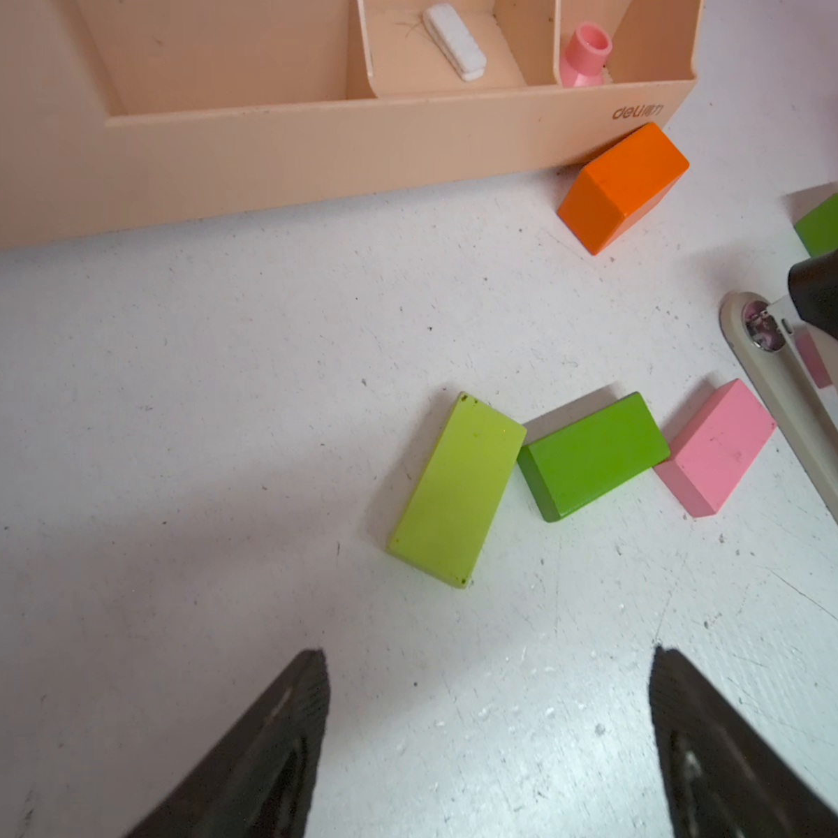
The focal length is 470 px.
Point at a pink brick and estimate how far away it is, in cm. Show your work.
Position in the image: (716, 446)
Edges: (688, 422), (744, 473)
Span in the image = √((744 - 688)² + (473 - 422)²) = 76 px
Real span ≈ 3.2 cm
Depth = focal length · real span / span in the image = 470 · 3.2 / 76 = 19.8 cm
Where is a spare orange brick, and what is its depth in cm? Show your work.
Position in the image: (622, 185)
Edges: (570, 229), (670, 141)
Span in the image = √((670 - 570)² + (229 - 141)²) = 133 px
Real span ≈ 6.4 cm
Depth = focal length · real span / span in the image = 470 · 6.4 / 133 = 22.6 cm
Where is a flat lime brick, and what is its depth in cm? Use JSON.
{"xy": [457, 490], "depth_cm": 16.4}
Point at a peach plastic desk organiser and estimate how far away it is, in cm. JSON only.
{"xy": [249, 146], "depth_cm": 15.4}
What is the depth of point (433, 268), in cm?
20.4
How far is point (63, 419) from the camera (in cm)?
14.7
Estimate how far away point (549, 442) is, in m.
0.181
